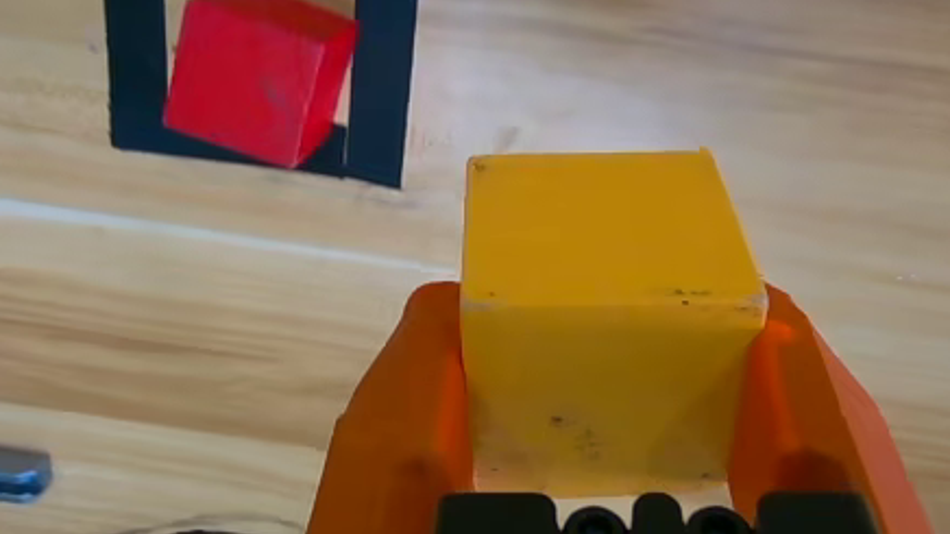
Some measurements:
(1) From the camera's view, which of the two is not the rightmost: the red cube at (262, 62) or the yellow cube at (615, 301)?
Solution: The red cube.
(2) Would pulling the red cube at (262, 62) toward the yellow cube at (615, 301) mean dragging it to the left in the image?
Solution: No.
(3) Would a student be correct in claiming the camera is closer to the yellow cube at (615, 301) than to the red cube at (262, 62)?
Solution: Yes.
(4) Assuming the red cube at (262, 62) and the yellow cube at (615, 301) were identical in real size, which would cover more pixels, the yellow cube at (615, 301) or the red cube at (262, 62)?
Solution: The yellow cube.
